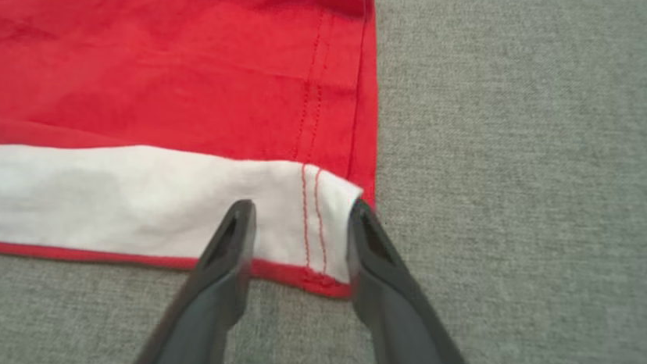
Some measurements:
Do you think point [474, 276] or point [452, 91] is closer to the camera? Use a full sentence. Between point [474, 276] and point [452, 91], the lens is nearest to point [474, 276].
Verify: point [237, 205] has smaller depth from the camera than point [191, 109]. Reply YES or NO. YES
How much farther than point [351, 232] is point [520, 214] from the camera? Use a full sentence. Relative to the camera, point [520, 214] is deeper than point [351, 232] by 2 cm.
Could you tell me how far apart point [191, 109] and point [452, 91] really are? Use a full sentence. The estimated distance from point [452, 91] to point [191, 109] is 9 cm.
